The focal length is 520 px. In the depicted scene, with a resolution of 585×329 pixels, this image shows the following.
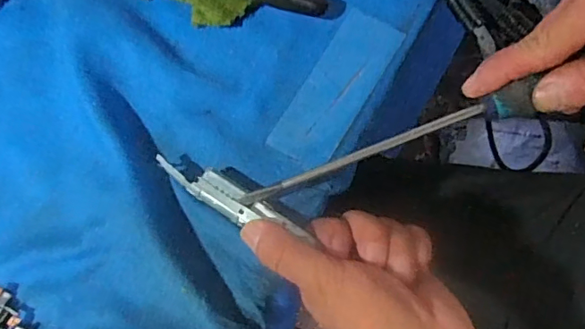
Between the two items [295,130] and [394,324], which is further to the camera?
[295,130]

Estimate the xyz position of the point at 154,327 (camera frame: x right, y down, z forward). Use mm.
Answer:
(-77, 92, 291)

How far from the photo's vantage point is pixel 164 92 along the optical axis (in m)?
0.34

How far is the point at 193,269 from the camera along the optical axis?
297 millimetres

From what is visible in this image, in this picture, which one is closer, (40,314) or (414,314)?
(414,314)

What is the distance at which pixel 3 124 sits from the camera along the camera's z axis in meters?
0.35

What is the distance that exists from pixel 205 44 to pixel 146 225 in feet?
0.42

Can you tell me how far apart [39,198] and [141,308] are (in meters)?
0.10

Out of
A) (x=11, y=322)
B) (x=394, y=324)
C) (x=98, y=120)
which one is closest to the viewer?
(x=394, y=324)

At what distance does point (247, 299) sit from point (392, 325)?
0.09m

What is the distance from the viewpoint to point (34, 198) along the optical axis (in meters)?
0.33

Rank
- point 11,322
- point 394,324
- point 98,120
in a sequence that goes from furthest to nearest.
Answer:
point 98,120 > point 11,322 > point 394,324

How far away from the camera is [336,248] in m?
0.28

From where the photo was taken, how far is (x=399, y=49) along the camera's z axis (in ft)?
1.12

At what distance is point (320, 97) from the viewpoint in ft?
1.10

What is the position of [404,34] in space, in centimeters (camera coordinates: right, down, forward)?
(7.5, -8.6, 34.5)

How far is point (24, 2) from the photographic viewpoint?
374 millimetres

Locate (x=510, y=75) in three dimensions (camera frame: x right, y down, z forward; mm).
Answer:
(113, -46, 264)

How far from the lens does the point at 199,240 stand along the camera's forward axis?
0.31 metres

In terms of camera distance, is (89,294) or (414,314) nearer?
(414,314)

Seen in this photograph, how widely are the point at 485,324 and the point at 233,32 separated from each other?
291mm

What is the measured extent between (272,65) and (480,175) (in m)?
0.21

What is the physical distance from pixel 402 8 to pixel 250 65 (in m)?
0.11
